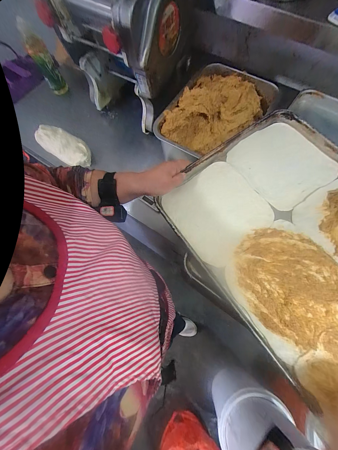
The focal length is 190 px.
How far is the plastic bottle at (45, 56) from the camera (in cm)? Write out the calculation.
Edges: (16, 16), (65, 93)
Physical size: about 33.5 cm
Size in the image = sqrt((65 - 16)^2 + (93 - 16)^2) = 91 px
Depth = focal length * physical size / size in the image = 190 * 33.5 / 91 = 69.9 cm
